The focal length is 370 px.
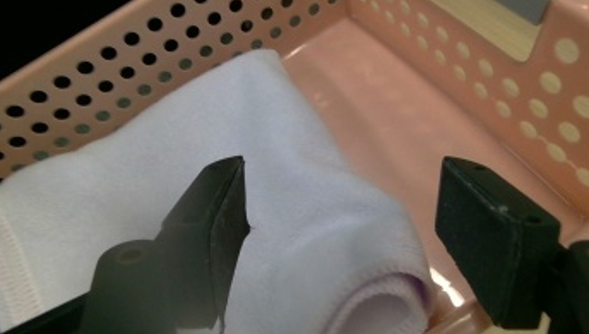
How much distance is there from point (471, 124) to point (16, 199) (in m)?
0.24

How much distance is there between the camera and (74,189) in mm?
197

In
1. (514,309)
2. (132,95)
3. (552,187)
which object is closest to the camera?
(514,309)

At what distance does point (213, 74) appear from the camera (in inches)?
8.40

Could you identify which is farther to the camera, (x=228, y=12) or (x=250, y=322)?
(x=228, y=12)

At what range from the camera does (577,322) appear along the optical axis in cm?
5.9

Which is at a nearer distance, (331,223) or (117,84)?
(331,223)

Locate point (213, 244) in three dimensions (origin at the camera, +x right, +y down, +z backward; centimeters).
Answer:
(-1.6, 1.5, -7.3)

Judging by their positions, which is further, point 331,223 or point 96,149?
point 96,149

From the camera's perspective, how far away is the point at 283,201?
0.551ft

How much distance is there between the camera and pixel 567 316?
62 mm

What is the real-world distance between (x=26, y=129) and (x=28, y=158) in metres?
0.02

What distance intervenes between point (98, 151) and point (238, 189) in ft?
0.48

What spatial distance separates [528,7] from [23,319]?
24.8 cm

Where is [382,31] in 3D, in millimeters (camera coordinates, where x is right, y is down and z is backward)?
(57, -87, -236)

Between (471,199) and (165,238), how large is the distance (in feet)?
0.21

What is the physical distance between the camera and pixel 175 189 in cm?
19.6

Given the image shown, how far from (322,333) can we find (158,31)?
0.605 feet

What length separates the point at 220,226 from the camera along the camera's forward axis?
0.255ft

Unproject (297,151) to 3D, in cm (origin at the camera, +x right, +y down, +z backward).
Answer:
(0.1, -0.7, -17.2)

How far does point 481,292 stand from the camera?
0.08 meters

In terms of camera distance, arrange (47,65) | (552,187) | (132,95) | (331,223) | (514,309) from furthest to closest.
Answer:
(132,95) > (47,65) > (552,187) > (331,223) > (514,309)

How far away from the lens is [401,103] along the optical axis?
21.6cm
